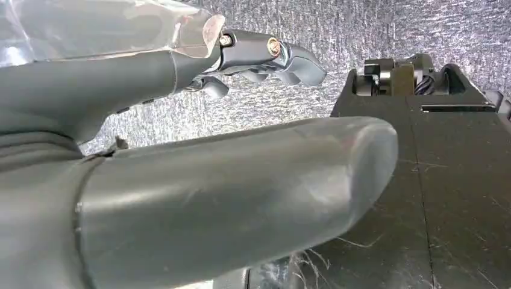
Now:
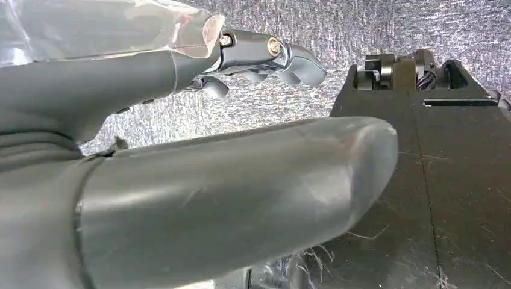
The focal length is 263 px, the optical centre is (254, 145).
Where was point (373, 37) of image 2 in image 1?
[374, 39]
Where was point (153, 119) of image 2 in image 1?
[156, 122]
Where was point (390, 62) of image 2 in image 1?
[388, 67]
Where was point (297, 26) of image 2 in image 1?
[298, 29]
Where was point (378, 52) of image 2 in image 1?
[379, 53]
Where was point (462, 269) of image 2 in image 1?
[456, 277]
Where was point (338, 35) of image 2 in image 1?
[339, 38]
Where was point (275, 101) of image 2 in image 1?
[277, 103]
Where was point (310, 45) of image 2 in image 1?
[311, 47]
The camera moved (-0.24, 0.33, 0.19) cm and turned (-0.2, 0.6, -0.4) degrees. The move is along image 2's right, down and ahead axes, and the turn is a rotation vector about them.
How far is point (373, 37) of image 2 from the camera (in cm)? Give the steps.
Same point in image 1: (374, 39)
Lens distortion: small
With the camera's turn undone = (374, 39) rotated by (0.2, -0.6, 0.4) degrees = (372, 39)
Parallax in y = 39 - 37 = 2 px, too small to triangulate
Depth by eye ≈ 55.7 cm
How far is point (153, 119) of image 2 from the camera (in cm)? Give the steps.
Same point in image 1: (156, 122)
Lens distortion: small
With the camera's turn undone = (156, 122) rotated by (0.2, -0.6, 0.4) degrees = (153, 120)
Parallax in y = 120 - 119 = 1 px, too small to triangulate
Depth by eye ≈ 82.9 cm
